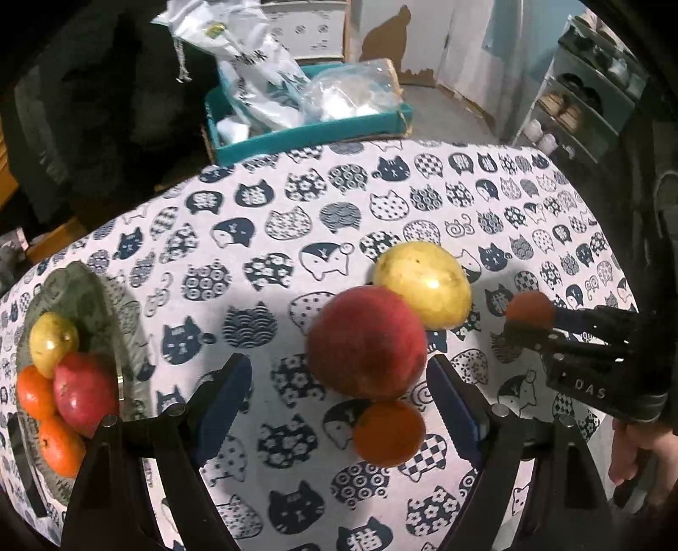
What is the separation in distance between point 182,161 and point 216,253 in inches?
22.65

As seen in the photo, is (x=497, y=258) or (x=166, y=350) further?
(x=497, y=258)

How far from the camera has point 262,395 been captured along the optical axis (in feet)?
0.522

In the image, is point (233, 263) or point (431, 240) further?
point (431, 240)

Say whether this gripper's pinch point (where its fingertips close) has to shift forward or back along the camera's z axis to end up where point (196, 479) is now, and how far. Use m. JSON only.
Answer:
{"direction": "back", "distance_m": 0.086}

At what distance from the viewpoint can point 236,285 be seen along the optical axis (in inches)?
7.54

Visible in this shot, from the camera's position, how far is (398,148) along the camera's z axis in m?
0.273

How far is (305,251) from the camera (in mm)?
219

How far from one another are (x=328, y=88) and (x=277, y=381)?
1.461 ft

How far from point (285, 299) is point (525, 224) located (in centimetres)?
31.2

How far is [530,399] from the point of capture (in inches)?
6.56

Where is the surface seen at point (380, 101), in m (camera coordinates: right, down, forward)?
(0.078, -0.330, 0.377)

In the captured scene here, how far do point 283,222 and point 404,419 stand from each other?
0.619ft

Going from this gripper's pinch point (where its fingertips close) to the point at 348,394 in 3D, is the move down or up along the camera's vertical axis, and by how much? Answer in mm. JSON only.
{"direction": "down", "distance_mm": 30}

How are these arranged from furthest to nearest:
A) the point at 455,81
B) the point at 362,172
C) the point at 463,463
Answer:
the point at 455,81 > the point at 362,172 > the point at 463,463

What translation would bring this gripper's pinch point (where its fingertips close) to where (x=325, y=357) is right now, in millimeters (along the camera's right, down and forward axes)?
(-6, 4, 5)

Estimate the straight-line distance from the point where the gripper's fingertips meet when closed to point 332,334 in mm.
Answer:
10

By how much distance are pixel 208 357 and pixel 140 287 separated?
0.110 meters

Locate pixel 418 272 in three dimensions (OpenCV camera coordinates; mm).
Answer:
(52, -9, 161)

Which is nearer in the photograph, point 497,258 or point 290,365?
point 290,365

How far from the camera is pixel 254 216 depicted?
22.7 centimetres

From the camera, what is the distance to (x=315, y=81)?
34.2 cm

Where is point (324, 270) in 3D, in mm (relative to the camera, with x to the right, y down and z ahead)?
(-11, -13, 215)

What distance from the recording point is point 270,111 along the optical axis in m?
0.356

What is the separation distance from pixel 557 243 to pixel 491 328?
0.197m

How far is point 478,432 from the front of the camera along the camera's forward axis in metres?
0.063

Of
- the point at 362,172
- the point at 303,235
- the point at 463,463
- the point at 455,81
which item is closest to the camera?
the point at 463,463
